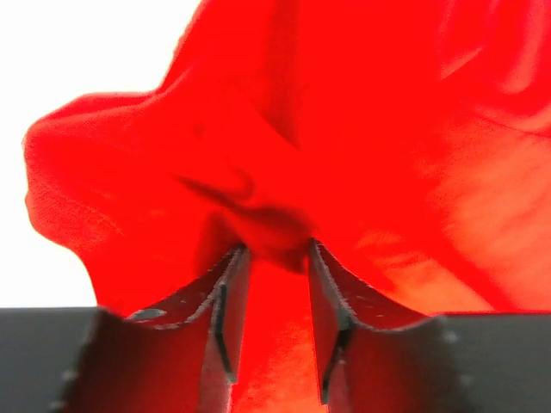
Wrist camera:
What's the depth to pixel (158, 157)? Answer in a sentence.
I'd say 0.13 m.
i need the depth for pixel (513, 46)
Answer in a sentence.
The camera is 0.14 m from pixel (513, 46).
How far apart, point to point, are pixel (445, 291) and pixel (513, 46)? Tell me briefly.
Straight line: 0.12 m.
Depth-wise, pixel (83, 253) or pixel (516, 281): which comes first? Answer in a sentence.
Pixel (83, 253) is the nearer one.
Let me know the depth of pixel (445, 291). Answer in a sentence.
I'd say 0.17 m.
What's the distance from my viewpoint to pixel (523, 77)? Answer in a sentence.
The depth is 0.14 m.
